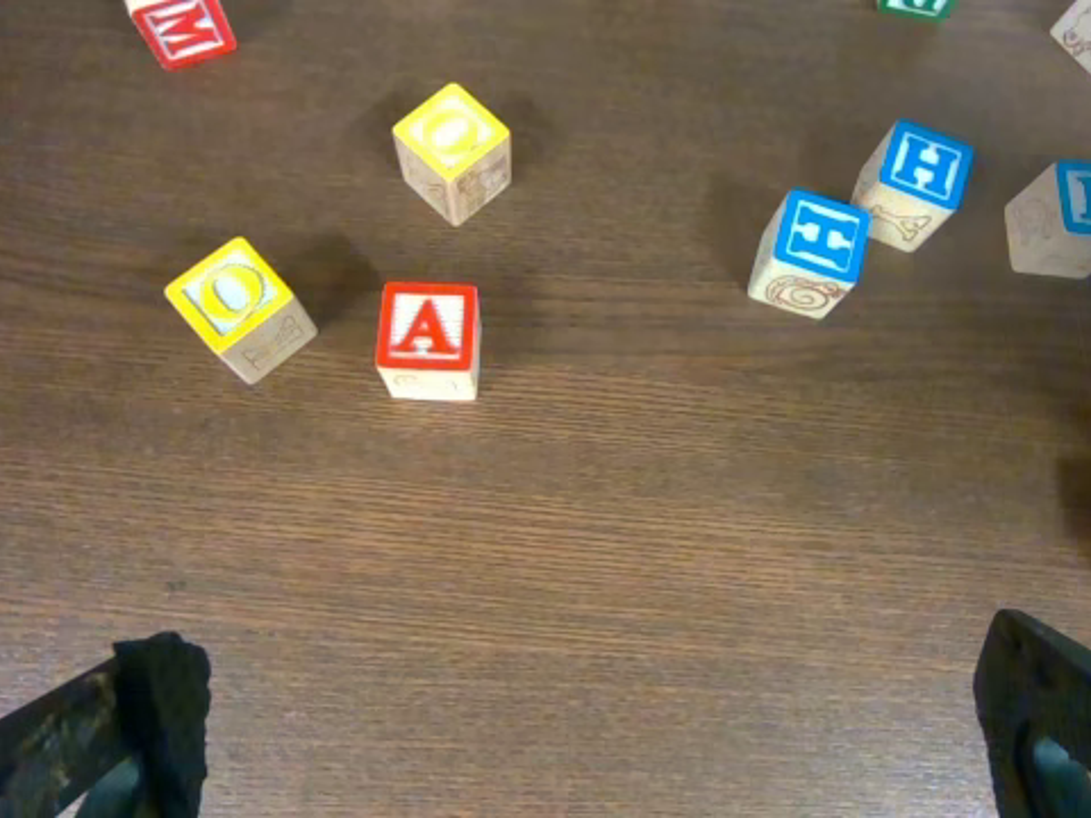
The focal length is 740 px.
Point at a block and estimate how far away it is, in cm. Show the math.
Position in the image: (232, 296)
Opposite edges: (200, 261), (284, 359)
Size in pixels = √((284 − 200)² + (359 − 261)²) = 129 px
Real size ≈ 4.1 cm
Depth = focal length × real size ÷ size in pixels = 740 × 4.1 ÷ 129 = 23.5 cm
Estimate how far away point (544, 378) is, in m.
0.266
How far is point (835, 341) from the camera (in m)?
0.276
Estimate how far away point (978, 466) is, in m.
0.264
